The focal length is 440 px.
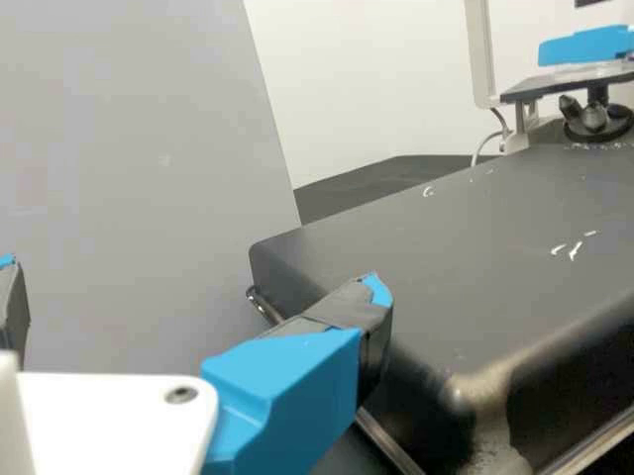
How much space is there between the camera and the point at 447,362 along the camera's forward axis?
0.156m

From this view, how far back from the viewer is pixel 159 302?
33.4cm

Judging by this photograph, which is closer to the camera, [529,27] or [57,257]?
[57,257]

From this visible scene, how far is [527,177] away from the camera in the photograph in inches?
13.64

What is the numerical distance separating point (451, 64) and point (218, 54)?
2.630 feet

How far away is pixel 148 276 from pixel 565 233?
0.897ft

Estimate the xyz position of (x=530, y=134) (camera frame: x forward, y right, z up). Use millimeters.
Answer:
(557, 268, 131)

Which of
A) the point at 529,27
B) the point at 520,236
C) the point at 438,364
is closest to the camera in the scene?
the point at 438,364

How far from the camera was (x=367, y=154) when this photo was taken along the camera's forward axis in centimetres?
114.1

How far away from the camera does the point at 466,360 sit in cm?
15.5

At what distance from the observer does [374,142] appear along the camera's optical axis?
1.146 m

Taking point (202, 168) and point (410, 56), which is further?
point (410, 56)

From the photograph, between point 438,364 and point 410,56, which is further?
point 410,56

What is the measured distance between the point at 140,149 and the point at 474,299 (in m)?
0.247

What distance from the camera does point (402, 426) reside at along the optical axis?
171 mm

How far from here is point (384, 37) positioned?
1079 mm

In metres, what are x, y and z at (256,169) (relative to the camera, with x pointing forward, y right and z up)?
(0.365, -0.048, 0.057)

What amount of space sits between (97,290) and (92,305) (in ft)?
0.035

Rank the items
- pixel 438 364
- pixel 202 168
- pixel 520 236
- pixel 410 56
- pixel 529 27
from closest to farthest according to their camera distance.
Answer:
pixel 438 364 < pixel 520 236 < pixel 202 168 < pixel 529 27 < pixel 410 56

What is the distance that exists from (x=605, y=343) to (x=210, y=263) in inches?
10.49

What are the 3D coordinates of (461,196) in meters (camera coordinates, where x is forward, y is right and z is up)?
(0.339, 0.112, 0.033)

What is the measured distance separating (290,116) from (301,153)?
9.0 centimetres

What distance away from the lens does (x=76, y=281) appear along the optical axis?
30.6 centimetres
